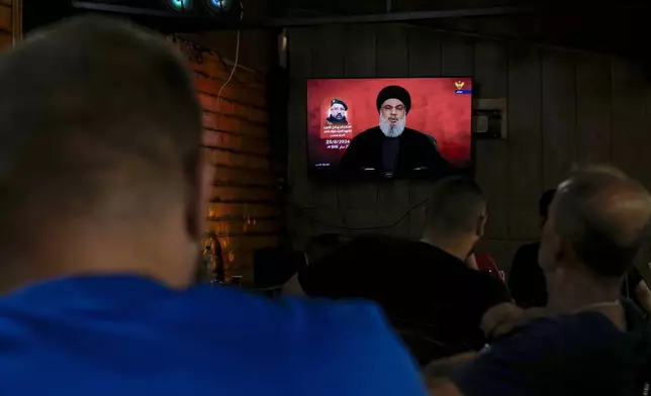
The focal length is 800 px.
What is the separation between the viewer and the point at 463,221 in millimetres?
2426

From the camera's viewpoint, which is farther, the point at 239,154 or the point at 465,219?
the point at 239,154

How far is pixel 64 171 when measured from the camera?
23.8 inches

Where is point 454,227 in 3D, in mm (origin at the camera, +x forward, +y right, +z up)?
(2432, 394, -91)

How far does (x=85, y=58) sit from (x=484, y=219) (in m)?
2.06

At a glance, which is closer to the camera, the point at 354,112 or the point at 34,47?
the point at 34,47

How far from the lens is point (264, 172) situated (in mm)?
5152

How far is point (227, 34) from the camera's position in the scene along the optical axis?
4672 mm

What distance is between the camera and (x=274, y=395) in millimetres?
577

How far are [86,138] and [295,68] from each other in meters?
4.82

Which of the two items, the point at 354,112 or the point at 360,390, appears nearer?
the point at 360,390

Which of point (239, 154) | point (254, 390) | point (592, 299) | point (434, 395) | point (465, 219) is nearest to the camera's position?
point (254, 390)

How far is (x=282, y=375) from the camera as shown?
583 millimetres

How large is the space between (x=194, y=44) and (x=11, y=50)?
3618 mm

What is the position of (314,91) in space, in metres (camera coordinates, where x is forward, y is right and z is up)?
(5.00, -0.07, 0.67)

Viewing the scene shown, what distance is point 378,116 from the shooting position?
496 cm

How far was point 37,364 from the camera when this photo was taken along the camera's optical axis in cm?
56

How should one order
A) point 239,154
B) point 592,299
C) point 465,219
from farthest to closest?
point 239,154 > point 465,219 > point 592,299

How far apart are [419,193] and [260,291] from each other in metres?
1.65

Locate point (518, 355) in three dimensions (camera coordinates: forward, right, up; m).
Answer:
(1.28, 0.31, -0.25)

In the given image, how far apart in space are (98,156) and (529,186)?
4.79m

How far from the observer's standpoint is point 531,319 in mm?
1367

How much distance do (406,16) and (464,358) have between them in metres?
2.44
